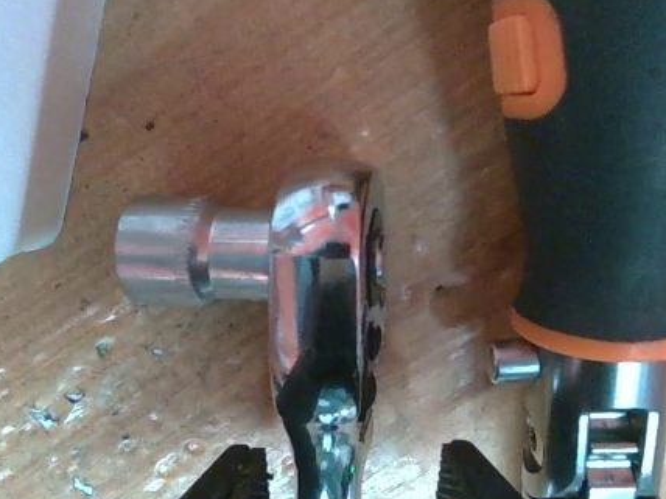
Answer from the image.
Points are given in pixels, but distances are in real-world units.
Q: How far is it from point [517, 50] over to point [573, 56]?
A: 8 millimetres
Q: Quick one: depth of point [35, 97]?
A: 83 millimetres
Q: What's the depth of point [27, 64] in this frame?
A: 81 millimetres
Q: distance from camera to point [517, 50]?
A: 75 millimetres
Q: I'd like the distance from the camera to point [422, 302].
A: 104 millimetres
Q: the depth at point [28, 493]?
A: 108 millimetres
Q: Let me know the depth of point [573, 56].
A: 70 millimetres
Q: So how far away from us is point [16, 3] in this picture?
A: 80 millimetres
